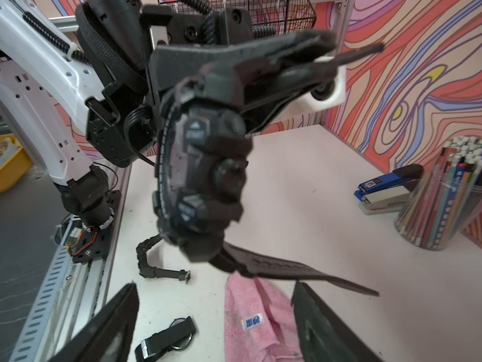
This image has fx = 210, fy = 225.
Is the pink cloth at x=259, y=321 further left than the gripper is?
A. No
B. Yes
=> A.
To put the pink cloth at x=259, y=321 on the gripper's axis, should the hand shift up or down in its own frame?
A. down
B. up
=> A.
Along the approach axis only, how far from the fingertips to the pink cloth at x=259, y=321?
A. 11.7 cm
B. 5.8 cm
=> A.
